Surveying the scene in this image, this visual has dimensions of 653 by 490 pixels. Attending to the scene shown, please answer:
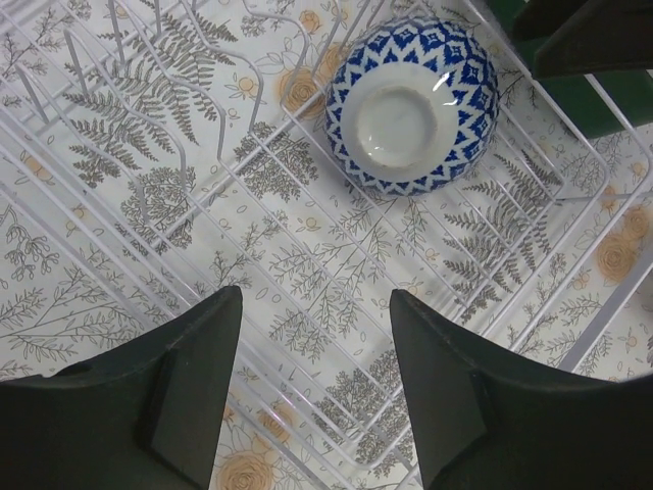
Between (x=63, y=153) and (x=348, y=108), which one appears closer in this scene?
(x=348, y=108)

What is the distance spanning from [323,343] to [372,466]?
0.329 ft

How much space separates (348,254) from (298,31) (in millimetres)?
178

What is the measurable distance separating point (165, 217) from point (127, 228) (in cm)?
2.6

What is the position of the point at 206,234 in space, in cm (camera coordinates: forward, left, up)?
(28.7, 8.0, 1.0)

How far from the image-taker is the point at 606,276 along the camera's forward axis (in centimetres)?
35.7

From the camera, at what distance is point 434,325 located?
0.10m

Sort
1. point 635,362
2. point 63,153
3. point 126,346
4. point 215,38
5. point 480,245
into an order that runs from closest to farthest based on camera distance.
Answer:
point 126,346, point 63,153, point 215,38, point 480,245, point 635,362

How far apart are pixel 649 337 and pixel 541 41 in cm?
28.2

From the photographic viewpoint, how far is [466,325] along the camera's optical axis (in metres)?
0.33

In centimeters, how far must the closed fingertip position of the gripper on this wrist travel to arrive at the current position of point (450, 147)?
13.5

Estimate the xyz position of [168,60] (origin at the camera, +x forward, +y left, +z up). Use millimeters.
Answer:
(288, 109, 136)

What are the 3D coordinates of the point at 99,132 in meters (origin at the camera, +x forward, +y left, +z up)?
(0.276, 0.152, 0.081)

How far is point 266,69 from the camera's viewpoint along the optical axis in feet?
0.99

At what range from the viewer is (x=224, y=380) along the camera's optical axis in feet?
0.42

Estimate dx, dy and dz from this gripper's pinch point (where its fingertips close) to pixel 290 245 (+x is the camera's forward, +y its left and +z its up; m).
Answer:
(0.150, 0.020, 0.020)

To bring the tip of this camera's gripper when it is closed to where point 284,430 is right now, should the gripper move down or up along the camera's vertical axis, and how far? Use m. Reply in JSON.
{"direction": "down", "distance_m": 0.115}

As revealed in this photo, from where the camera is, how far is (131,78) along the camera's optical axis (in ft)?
0.93

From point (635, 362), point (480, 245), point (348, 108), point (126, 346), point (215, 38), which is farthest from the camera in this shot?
point (635, 362)

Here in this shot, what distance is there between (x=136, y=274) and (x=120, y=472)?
0.23 metres

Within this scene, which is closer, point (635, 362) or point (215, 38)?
point (215, 38)

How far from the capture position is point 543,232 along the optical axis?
1.134 ft

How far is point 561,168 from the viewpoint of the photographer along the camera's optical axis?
1.159ft

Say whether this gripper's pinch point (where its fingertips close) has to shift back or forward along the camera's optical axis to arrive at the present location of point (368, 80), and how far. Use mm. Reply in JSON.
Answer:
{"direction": "forward", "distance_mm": 75}

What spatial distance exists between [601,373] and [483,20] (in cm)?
32.1

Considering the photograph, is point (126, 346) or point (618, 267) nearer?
point (126, 346)

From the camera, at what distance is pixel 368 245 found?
31.2 centimetres
